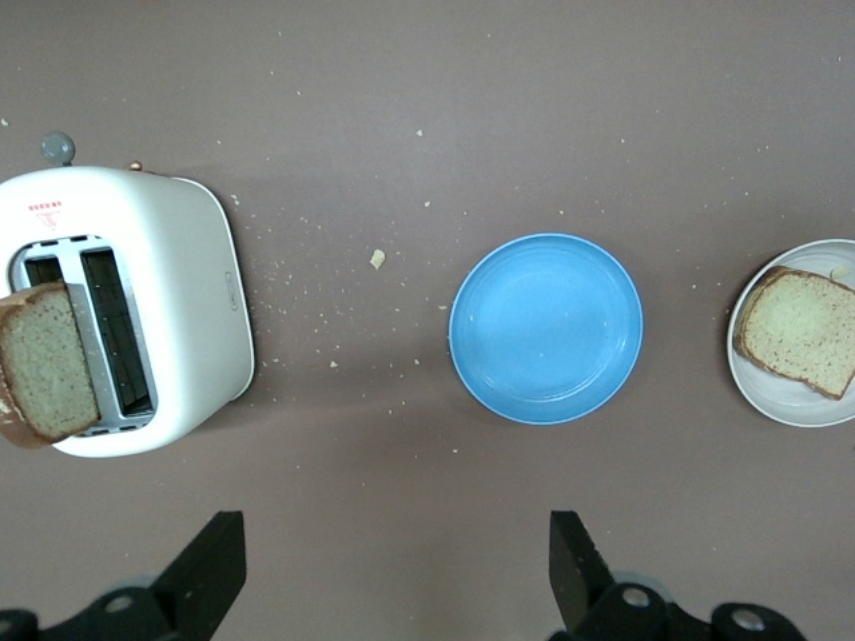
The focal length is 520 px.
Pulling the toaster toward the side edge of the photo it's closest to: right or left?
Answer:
Left.
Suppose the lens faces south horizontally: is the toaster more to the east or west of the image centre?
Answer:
East.
